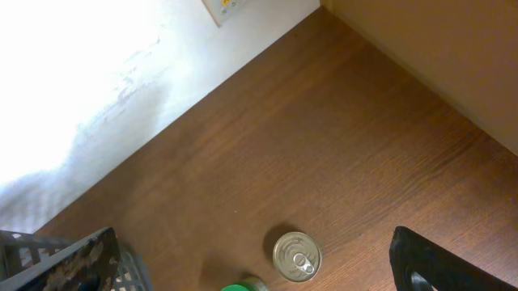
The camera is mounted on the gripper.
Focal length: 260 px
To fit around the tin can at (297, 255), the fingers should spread 7.5 centimetres.
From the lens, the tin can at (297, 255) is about 41.2 centimetres away.
